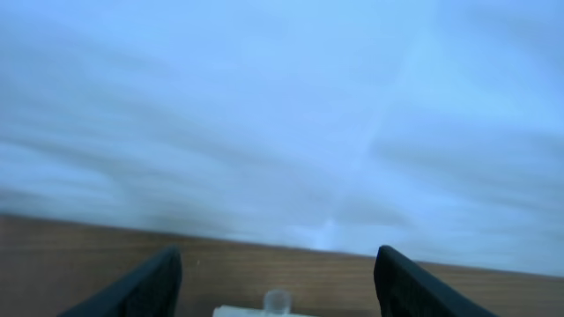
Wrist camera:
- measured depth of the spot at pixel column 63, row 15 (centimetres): 22.1
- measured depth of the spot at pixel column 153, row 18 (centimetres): 22.6
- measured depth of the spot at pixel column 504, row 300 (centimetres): 38.8
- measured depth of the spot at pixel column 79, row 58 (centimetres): 24.0
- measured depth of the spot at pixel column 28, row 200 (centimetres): 32.4
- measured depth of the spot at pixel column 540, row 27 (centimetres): 24.5
